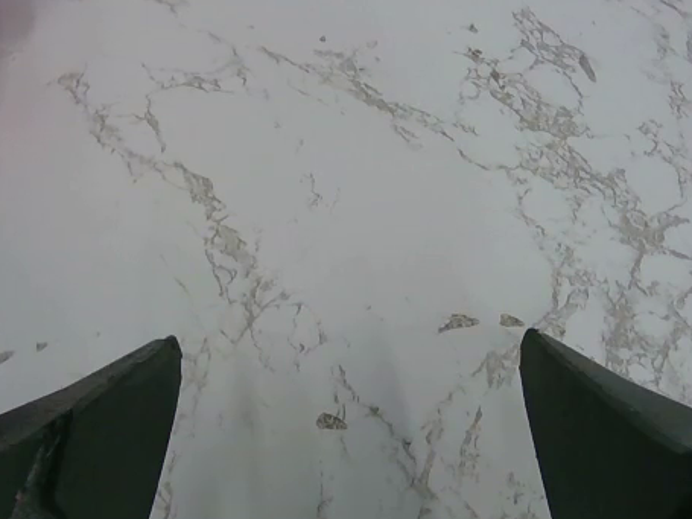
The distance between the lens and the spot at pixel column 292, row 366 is twenty-two centimetres.
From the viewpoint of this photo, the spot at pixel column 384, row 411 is twenty-one centimetres away.
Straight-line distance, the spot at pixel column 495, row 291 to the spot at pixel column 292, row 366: nine centimetres.
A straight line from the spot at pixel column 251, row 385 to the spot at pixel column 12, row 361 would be nine centimetres long.
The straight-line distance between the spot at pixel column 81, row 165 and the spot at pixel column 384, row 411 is seventeen centimetres.
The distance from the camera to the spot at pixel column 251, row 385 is twenty-two centimetres.
